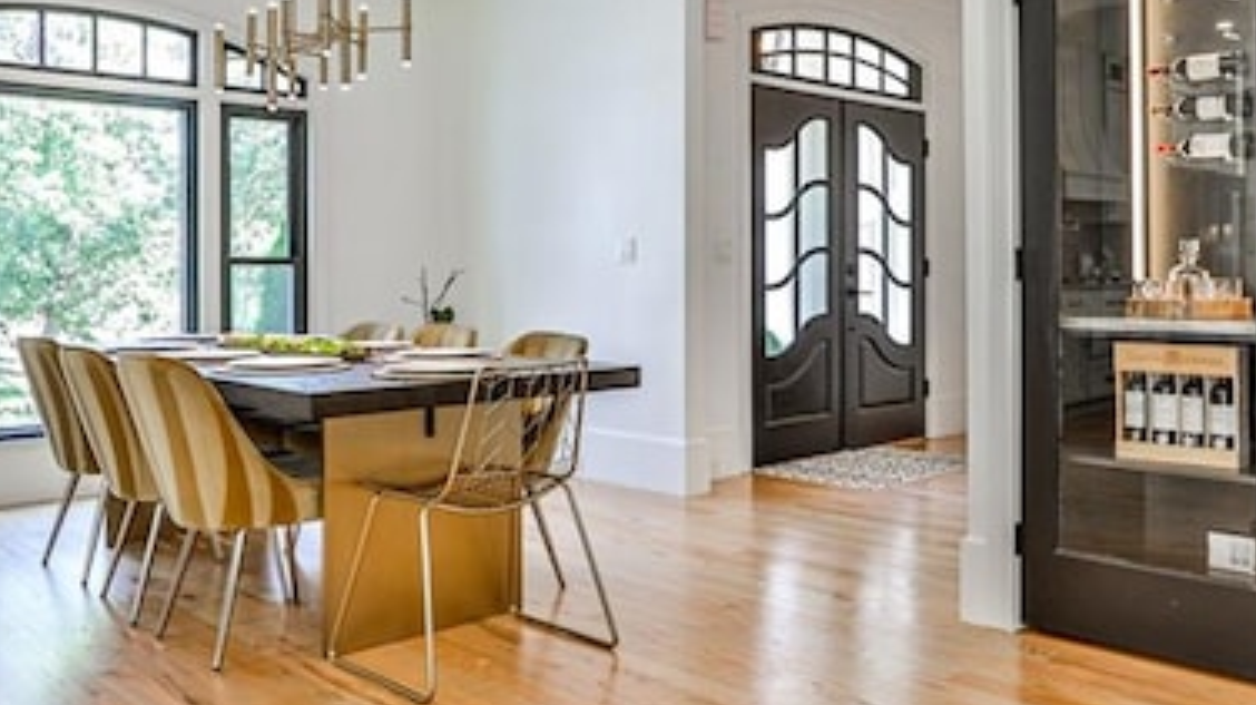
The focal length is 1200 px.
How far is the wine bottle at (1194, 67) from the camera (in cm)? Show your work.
Endpoints: (1143, 71), (1245, 66)
Physical span ~ 27.4 cm
Span in the image = sqrt((1245 - 1143)**2 + (71 - 66)**2) = 102 px
Depth = focal length * physical span / span in the image = 1200 * 27.4 / 102 = 322.4 cm
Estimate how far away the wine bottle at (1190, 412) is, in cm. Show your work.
Endpoints: (1193, 376), (1191, 449)
Physical span ~ 19.7 cm
Span in the image = sqrt((1193 - 1191)**2 + (449 - 376)**2) = 73 px
Depth = focal length * physical span / span in the image = 1200 * 19.7 / 73 = 323.8 cm
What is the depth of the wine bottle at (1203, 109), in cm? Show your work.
Endpoints: (1151, 107), (1254, 107)
Physical span ~ 27.6 cm
Span in the image = 1254 - 1151 = 103 px
Depth = focal length * physical span / span in the image = 1200 * 27.6 / 103 = 321.6 cm
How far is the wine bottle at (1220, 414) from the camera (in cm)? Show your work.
Endpoints: (1221, 377), (1225, 451)
Physical span ~ 19.4 cm
Span in the image = sqrt((1225 - 1221)**2 + (451 - 377)**2) = 74 px
Depth = focal length * physical span / span in the image = 1200 * 19.4 / 74 = 314.6 cm
